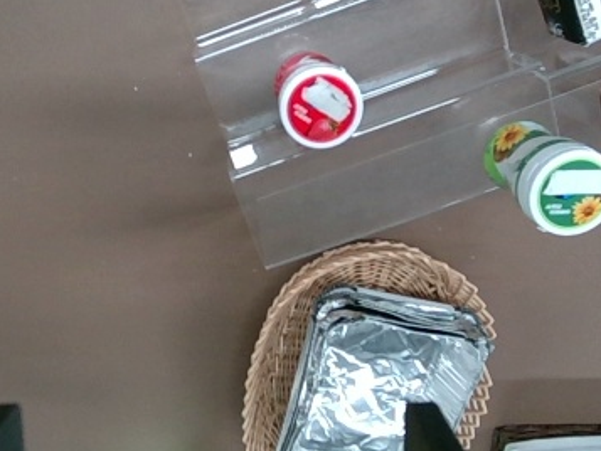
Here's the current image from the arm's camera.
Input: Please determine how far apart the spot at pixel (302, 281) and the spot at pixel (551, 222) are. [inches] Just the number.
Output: 11.0
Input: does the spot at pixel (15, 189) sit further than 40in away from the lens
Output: no
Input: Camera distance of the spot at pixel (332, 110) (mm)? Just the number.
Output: 419
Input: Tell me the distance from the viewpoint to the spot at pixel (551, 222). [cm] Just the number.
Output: 38.8
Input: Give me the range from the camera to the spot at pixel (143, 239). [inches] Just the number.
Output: 24.4
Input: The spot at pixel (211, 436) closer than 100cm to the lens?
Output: yes
